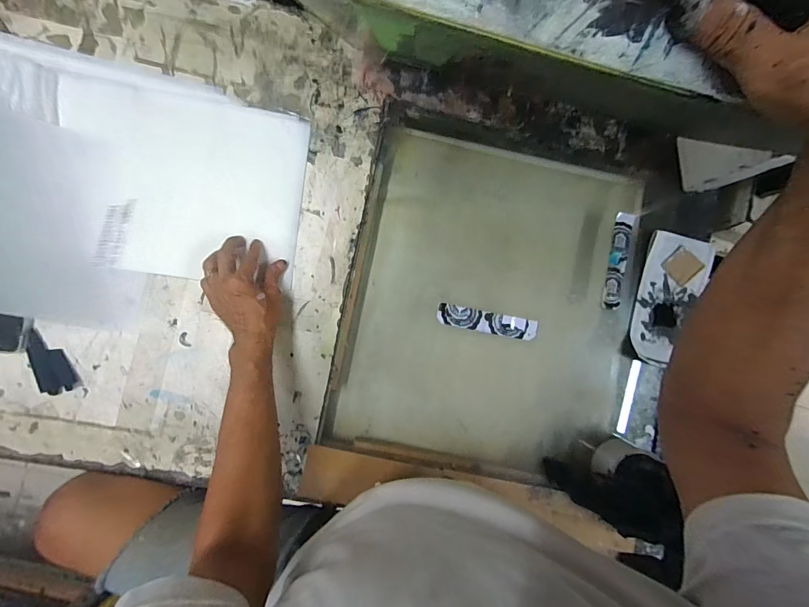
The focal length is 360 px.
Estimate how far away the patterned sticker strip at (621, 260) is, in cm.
58.9
